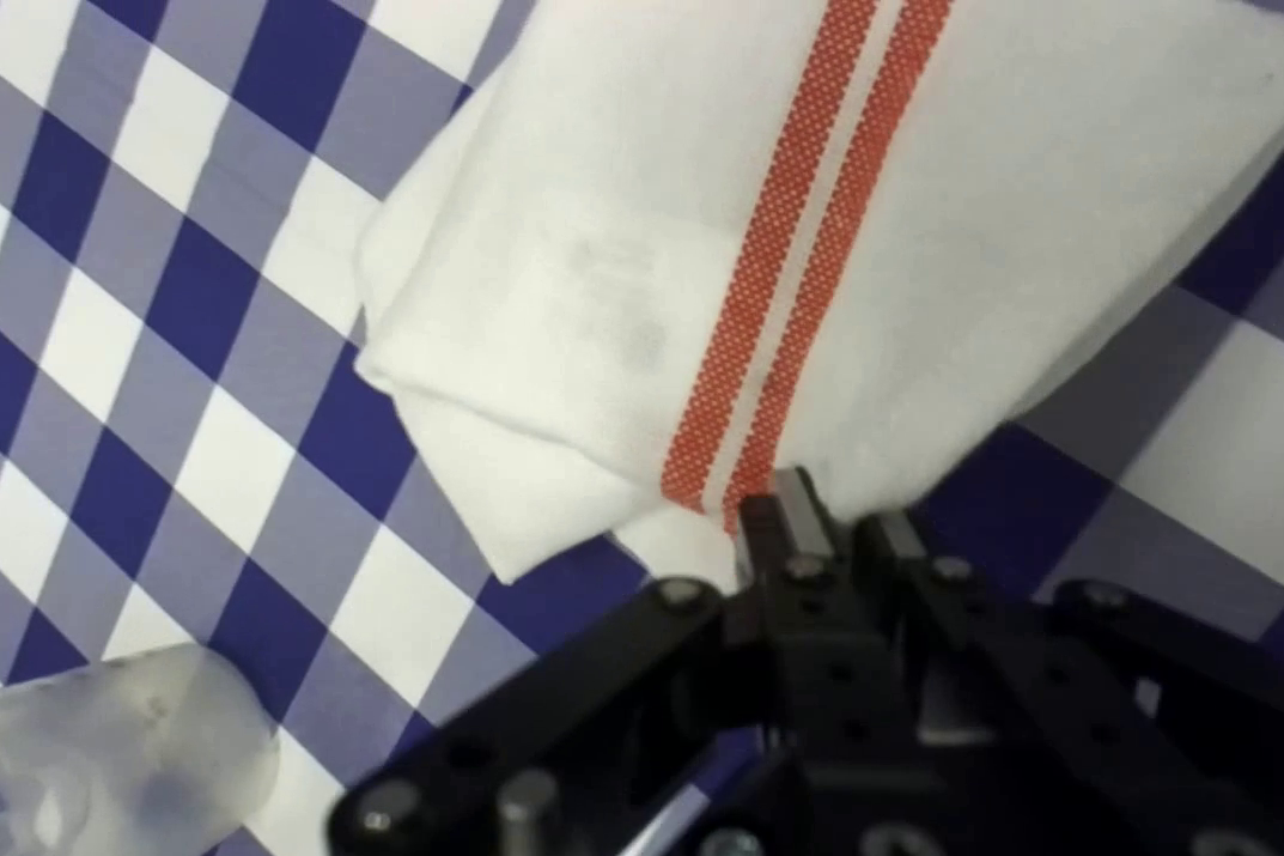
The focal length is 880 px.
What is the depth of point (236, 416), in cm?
30.4
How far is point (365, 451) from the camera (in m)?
0.284
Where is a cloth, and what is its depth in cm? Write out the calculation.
Location: (613, 275)
Edges: (360, 291), (1155, 291)
Size in pixels = 1155 - 360 = 795 px
Actual size ≈ 16.0 cm
Depth = focal length × actual size / size in pixels = 880 × 16.0 / 795 = 17.7 cm
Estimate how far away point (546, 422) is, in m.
0.187
